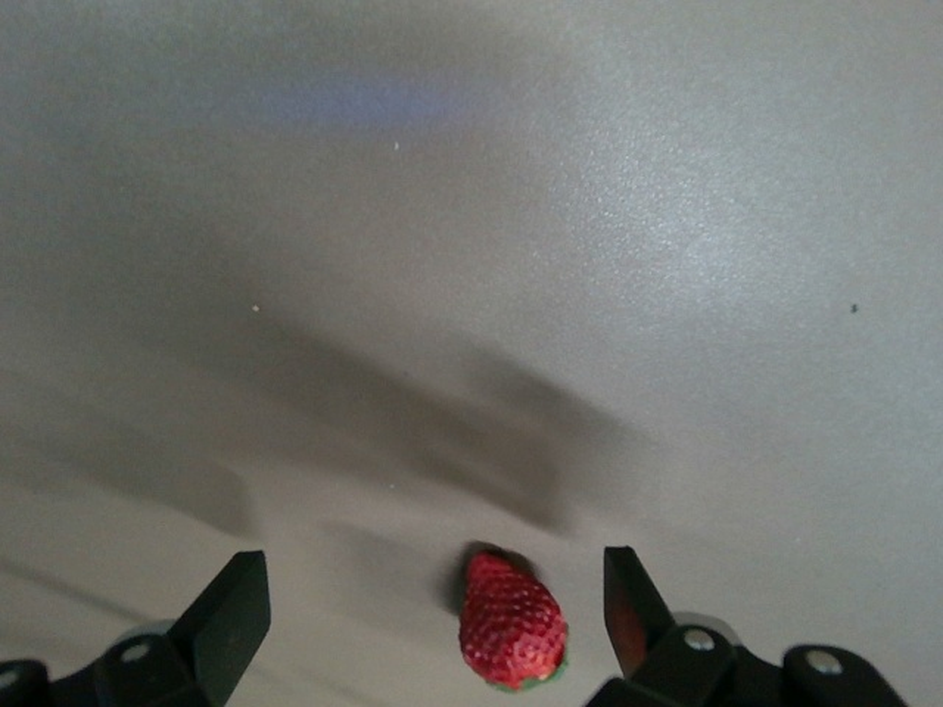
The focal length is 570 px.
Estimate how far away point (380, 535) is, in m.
0.174
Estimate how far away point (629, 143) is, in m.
0.134
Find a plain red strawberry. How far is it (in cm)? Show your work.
Location: (512, 634)
Edge pixels: (461, 616), (566, 627)
Span in pixels = sqrt((566 - 461)^2 + (627 - 616)^2) = 106 px
Physical span: about 3.0 cm
Distance = focal length * physical span / span in pixels = 570 * 3.0 / 106 = 16.1 cm
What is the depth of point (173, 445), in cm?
16.2
